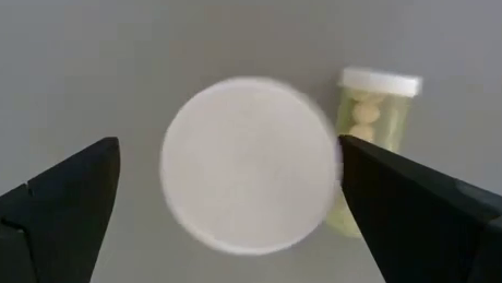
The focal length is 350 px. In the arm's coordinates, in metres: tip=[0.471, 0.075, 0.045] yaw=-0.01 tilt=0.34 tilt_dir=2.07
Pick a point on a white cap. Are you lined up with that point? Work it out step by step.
White cap: pixel (250, 178)
Going straight down, the gripper lands at: (236, 157)
Offset right in the image ≈ 0.005 m
Offset up in the image ≈ 0.000 m
Image right, in the arm's axes = (cos(yaw), sin(yaw)) = (cos(-0.01), sin(-0.01)) = (1.000, -0.010)
Image up, in the arm's axes = (-sin(yaw), cos(yaw)) = (0.010, 1.000)
Move = offset right × image right + offset up × image up = 0.005 × (1.000, -0.010) + 0.000 × (0.010, 1.000) = (0.005, 0.000) m
Goal = tip + move = (0.471, 0.075) + (0.005, 0.000) = (0.476, 0.075) m
Distance to move = √(0.005² + 0.000²) = 0.005 m
Lined up (within 0.02 m)? 0.005 < 0.02, so yes
